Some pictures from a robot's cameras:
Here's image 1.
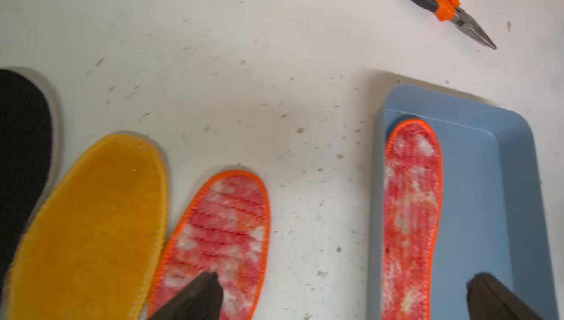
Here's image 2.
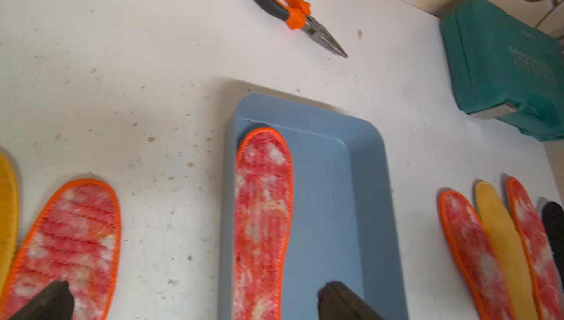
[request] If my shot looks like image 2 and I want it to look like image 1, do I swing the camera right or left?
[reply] Left
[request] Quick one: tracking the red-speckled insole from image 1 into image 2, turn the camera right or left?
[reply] Left
